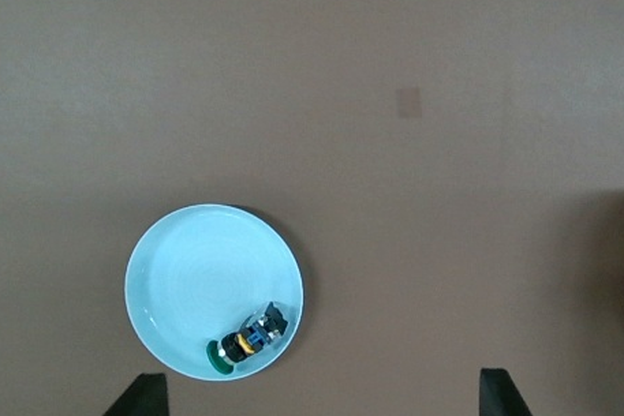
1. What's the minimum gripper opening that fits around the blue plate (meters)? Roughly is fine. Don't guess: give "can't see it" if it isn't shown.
About 0.18 meters
